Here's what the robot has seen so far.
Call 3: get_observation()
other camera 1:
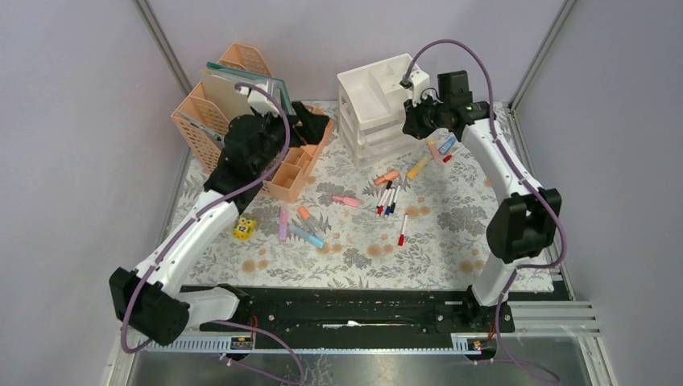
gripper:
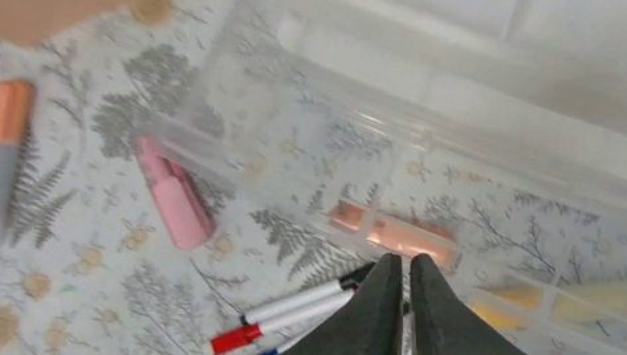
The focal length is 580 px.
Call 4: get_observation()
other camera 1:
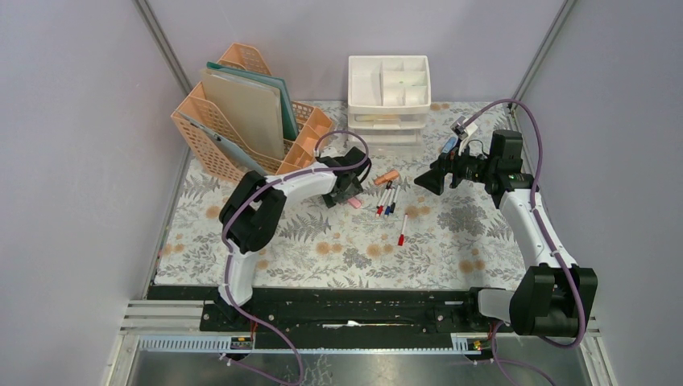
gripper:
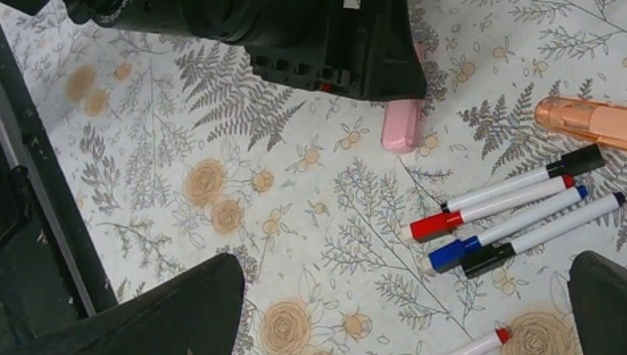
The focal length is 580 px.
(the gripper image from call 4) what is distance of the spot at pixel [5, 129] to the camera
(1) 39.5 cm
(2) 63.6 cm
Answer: 2
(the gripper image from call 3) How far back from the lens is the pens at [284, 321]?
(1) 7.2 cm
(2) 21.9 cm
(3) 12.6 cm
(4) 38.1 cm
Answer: 4
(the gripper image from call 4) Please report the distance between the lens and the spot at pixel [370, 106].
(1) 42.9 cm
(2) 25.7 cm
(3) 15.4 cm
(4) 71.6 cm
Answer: 1
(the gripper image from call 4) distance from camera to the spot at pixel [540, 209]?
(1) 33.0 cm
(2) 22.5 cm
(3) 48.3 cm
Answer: 1
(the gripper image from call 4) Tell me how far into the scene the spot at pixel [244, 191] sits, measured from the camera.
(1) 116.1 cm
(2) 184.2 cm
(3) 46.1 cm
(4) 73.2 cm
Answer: 3
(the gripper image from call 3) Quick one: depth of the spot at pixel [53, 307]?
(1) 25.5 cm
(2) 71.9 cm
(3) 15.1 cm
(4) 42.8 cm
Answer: 4
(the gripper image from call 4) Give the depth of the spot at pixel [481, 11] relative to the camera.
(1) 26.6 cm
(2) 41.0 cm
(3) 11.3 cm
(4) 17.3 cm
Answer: 2
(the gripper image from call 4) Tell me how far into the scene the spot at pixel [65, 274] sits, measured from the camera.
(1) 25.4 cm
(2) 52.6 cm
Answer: 2
